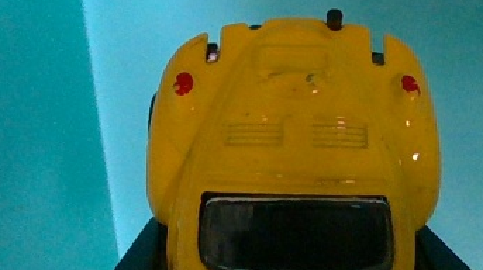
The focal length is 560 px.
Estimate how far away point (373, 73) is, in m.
0.080
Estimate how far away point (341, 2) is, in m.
0.210
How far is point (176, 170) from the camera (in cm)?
7.9
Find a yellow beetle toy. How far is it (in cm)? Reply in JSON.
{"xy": [293, 224], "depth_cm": 7.3}
